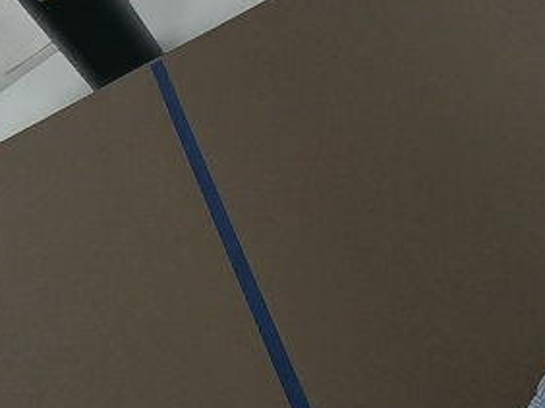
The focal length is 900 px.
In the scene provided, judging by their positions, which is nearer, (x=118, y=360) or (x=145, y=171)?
(x=118, y=360)

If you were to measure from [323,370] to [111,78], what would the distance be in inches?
13.40

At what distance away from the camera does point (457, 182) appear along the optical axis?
0.544 metres

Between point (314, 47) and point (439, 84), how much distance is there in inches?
3.84

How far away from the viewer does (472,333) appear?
0.499m

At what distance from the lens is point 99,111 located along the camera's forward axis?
65.9cm

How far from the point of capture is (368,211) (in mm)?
554

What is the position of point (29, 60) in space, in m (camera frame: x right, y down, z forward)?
(-0.228, -0.135, 0.845)

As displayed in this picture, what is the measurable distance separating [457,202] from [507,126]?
0.059 metres

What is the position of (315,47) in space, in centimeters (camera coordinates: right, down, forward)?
(3.0, -11.0, 62.7)

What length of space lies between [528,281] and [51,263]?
0.310 m

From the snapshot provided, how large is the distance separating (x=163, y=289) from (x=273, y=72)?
17.1 cm

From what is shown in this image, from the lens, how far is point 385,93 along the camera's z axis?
591mm

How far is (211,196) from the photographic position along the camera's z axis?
595mm

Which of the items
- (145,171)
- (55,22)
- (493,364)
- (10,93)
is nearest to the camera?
(493,364)

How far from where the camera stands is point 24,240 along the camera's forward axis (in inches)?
24.57

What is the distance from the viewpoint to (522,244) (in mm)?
515

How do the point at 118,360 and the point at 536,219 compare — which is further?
the point at 118,360

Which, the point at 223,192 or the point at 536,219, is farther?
the point at 223,192

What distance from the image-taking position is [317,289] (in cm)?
54.1

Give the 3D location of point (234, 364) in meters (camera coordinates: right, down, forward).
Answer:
(-0.022, 0.095, 0.535)

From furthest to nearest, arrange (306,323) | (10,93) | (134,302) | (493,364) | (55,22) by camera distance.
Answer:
(10,93)
(55,22)
(134,302)
(306,323)
(493,364)

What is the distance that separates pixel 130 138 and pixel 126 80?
53 mm
